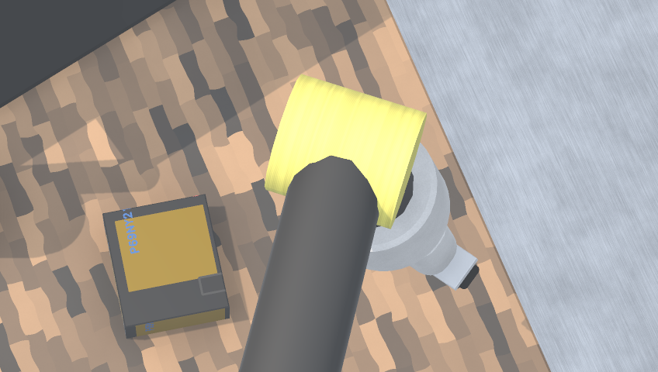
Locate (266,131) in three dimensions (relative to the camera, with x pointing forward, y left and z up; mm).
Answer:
(1696, 44, 39)

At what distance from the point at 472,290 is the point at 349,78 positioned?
0.18 metres

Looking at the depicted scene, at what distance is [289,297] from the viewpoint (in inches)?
46.25

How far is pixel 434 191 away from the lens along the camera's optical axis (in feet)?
4.30

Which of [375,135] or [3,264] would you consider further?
[3,264]

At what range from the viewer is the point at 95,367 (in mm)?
1630

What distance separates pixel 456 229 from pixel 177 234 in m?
0.20

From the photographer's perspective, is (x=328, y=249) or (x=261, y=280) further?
(x=261, y=280)

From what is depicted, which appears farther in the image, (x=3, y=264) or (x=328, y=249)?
(x=3, y=264)

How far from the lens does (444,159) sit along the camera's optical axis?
1694 mm

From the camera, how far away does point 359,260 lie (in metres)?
1.20

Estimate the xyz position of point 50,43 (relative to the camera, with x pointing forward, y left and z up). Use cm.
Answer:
(170.7, 20.0, 10.2)

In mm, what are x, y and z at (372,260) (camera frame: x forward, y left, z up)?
(1331, -24, -42)

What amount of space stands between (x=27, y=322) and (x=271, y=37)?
27.3 centimetres

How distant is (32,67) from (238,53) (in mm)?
147

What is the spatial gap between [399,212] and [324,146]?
100 millimetres

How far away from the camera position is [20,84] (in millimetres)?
1694

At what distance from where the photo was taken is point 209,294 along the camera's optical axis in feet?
5.33

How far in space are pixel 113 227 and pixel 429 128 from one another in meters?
0.24

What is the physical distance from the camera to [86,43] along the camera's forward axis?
67.24 inches

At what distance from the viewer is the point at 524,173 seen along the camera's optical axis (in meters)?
2.44
